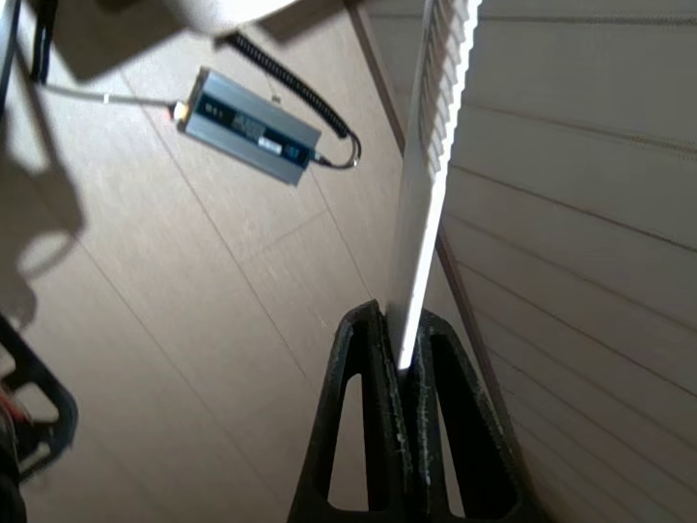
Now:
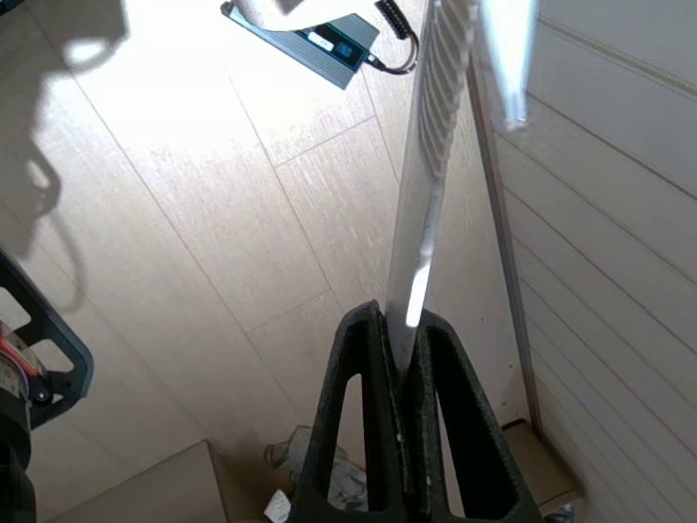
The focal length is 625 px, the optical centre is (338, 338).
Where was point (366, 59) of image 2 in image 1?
[312, 158]
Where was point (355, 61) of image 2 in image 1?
[303, 160]
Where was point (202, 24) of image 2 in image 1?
[158, 138]
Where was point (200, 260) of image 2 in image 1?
[176, 362]
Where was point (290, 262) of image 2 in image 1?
[264, 356]
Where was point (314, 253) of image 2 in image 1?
[286, 344]
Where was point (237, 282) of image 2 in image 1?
[215, 380]
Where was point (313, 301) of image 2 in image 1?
[291, 393]
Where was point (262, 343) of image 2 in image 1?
[244, 441]
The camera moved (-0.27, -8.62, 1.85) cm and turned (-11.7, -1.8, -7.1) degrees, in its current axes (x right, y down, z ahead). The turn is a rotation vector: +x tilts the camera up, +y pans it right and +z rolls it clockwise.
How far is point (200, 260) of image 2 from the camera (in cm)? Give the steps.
Match in image 1: (176, 362)
Lens distortion: small
Corrected for the turn = (176, 362) rotated by (11.7, 1.8, 7.1) degrees = (201, 215)
Shift in y = 215 - 260 = -45 px
Pixels from centre = 215 - 338 = -123 px
Depth = (focal length × move down - pixels from centre × move ahead) / shift = (625 × (-8.62) - (-123) × 1.85) / (-45) = (-5387.5 - (-227.55)) / (-45) = -5159.95 / (-45) = 114.7 cm
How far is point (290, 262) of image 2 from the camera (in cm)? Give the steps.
Match in image 1: (264, 356)
Lens distortion: small
Corrected for the turn = (264, 356) rotated by (11.7, 1.8, 7.1) degrees = (289, 219)
Shift in y = 219 - 262 = -43 px
Pixels from centre = 219 - 338 = -119 px
Depth = (focal length × move down - pixels from centre × move ahead) / shift = (625 × (-8.62) - (-119) × 1.85) / (-43) = (-5387.5 - (-220.15)) / (-43) = -5167.35 / (-43) = 120.2 cm
